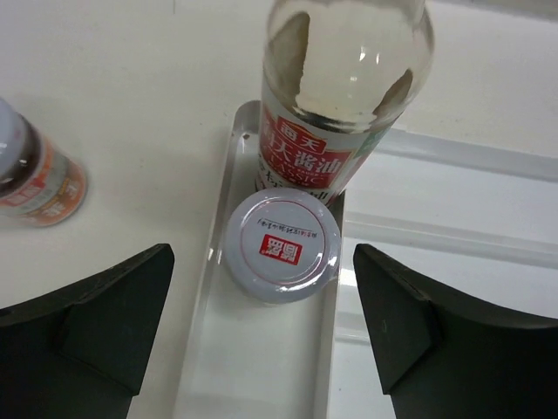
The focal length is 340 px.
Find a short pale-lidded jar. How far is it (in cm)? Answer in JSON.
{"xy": [282, 248], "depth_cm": 17.6}
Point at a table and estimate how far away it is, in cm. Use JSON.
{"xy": [131, 78], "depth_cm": 30.8}
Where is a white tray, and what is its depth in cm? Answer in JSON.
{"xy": [197, 375], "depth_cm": 24.3}
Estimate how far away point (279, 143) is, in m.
0.161
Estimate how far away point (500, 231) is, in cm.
28.9
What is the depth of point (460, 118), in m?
0.322
